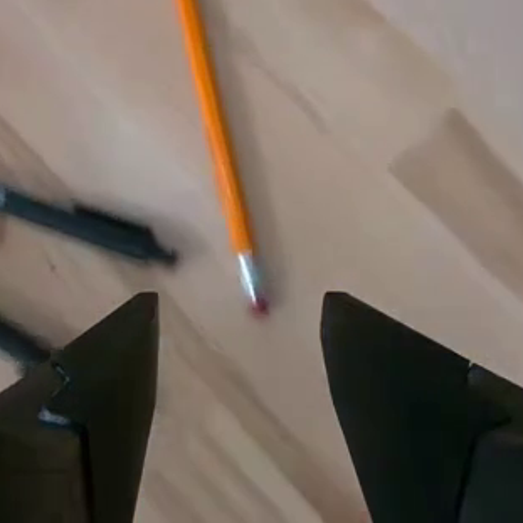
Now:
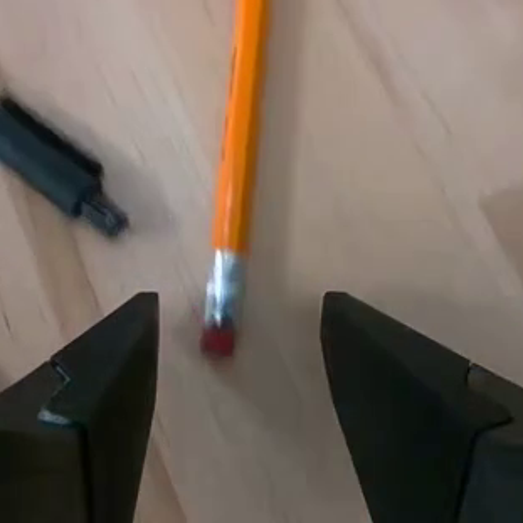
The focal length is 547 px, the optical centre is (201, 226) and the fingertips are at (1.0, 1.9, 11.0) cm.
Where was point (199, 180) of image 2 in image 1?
[212, 214]
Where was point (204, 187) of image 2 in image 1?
[216, 217]
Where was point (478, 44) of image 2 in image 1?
[356, 63]
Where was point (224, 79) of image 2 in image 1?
[206, 149]
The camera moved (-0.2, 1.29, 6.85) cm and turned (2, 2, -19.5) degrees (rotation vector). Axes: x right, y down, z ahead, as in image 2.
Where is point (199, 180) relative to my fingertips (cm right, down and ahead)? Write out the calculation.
Match in image 1: (212, 214)
Lens distortion: small
Corrected for the turn = (212, 214) rotated by (-2, -2, 19.5) degrees = (193, 234)
Disparity in y = 234 − 180 = 54 px
Pixels from centre = 234 − 226 = 8 px
Depth = (focal length × move down − pixels from centre × move ahead) ÷ disparity = (547 × 1.29 − 8 × 6.85) ÷ 54 = (705.63 − 54.8) ÷ 54 = 650.83 ÷ 54 = 12.1 cm
Right of the camera = (x − centre x) × depth ÷ focal length = (199 − 201) × 12.1 ÷ 547 = 0.0 cm
Down from the camera = (y − centre y) × depth ÷ focal length = (180 − 226) × 12.1 ÷ 547 = -1.0 cm
Offset = (right, down, depth) − fingertips = (0.0, -1.0, 12.1) − (1.0, 1.9, 11.0) = (-1.0, -2.9, 1.1) cm
Between the fingers? no
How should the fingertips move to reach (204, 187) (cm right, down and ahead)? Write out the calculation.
Match in image 1: (216, 217)
Lens distortion: small
Corrected for the turn = (216, 217) rotated by (-2, -2, 19.5) degrees = (196, 238)
Disparity in y = 238 − 187 = 51 px
Pixels from centre = 238 − 226 = 12 px
Depth = (focal length × move down − pixels from centre × move ahead) ÷ disparity = (547 × 1.29 − 12 × 6.85) ÷ 51 = (705.63 − 82.2) ÷ 51 = 623.43 ÷ 51 = 12.2 cm
Right of the camera = (x − centre x) × depth ÷ focal length = (204 − 201) × 12.2 ÷ 547 = 0.1 cm
Down from the camera = (y − centre y) × depth ÷ focal length = (187 − 226) × 12.2 ÷ 547 = -0.9 cm
Offset = (right, down, depth) − fingertips = (0.1, -0.9, 12.2) − (1.0, 1.9, 11.0) = (-0.9, -2.8, 1.2) cm
Between the fingers? no
